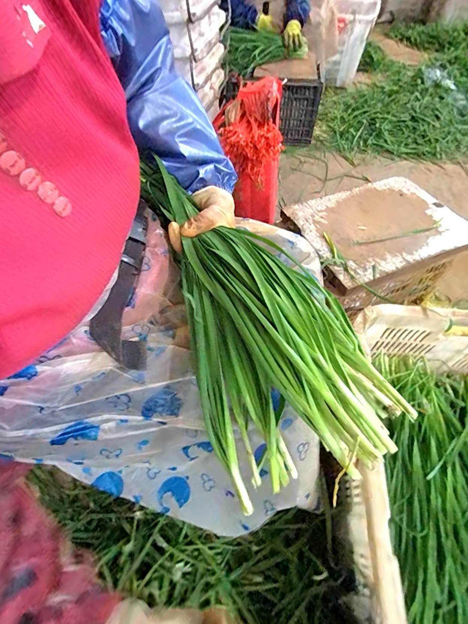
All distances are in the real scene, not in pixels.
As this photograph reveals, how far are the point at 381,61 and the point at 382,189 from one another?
1.438 metres

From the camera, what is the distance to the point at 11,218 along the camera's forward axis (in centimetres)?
17.2

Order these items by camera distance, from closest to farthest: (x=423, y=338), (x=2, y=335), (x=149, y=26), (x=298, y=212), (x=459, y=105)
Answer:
(x=2, y=335)
(x=149, y=26)
(x=423, y=338)
(x=298, y=212)
(x=459, y=105)

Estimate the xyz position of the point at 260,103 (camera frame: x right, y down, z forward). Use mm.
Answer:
(77, -605, 823)

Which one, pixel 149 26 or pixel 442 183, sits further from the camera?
pixel 442 183

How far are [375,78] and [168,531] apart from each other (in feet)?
7.599

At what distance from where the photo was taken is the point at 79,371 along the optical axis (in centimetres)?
27.9

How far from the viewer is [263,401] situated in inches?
10.52

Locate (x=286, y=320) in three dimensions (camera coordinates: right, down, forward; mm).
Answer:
(48, 7, 261)

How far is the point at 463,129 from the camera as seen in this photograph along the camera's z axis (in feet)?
4.440

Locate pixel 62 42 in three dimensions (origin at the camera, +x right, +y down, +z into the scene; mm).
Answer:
(-103, -162, 171)

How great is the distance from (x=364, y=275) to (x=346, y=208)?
0.784 ft

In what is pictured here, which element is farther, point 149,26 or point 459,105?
point 459,105

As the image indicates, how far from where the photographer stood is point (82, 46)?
0.600 feet

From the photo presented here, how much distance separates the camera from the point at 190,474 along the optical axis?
0.430 m

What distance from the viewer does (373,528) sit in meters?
0.340

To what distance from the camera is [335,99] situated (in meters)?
1.525

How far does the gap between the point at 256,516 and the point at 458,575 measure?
0.290 metres

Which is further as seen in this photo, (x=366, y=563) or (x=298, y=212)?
(x=298, y=212)

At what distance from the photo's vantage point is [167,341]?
0.332 meters

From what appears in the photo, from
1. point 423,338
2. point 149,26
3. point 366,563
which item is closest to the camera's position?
point 149,26

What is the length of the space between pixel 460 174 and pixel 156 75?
4.812 ft

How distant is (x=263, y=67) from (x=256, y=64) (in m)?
0.058
